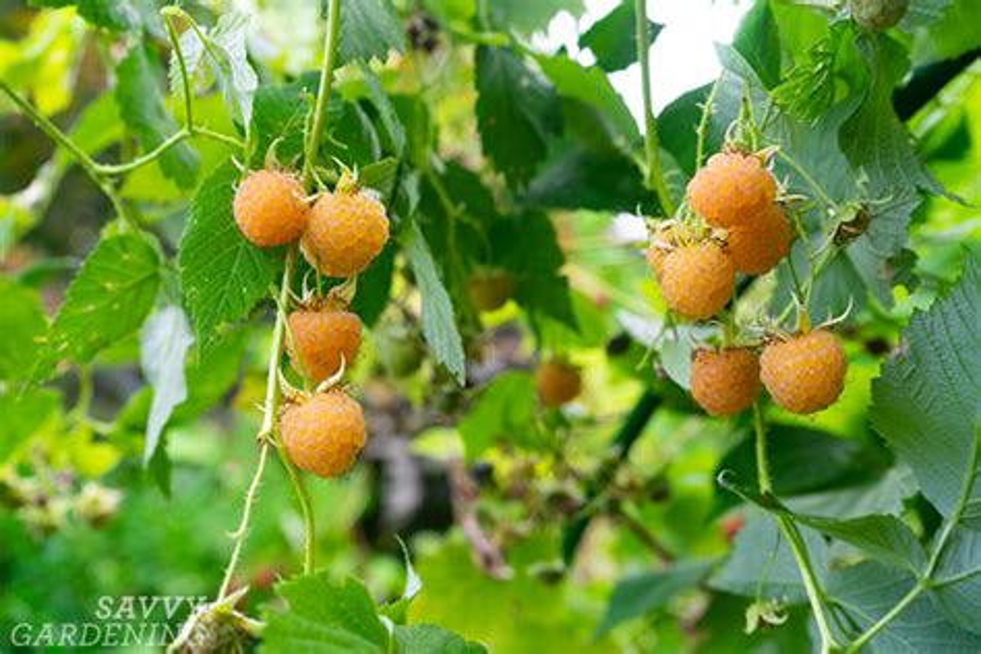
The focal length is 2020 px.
(1) Check whether the golden raspberry near (323, 433) measures more than 4 cm from side to side. True or false?
Solution: false
(2) Could you tell me the width of the ripe yellow raspberry near (731, 189) in cm?
Solution: Around 1.9 cm across.
(3) Depth estimate for the green leaf near (853, 530), please. Give it in cm.
Solution: Its depth is about 47.6 cm.
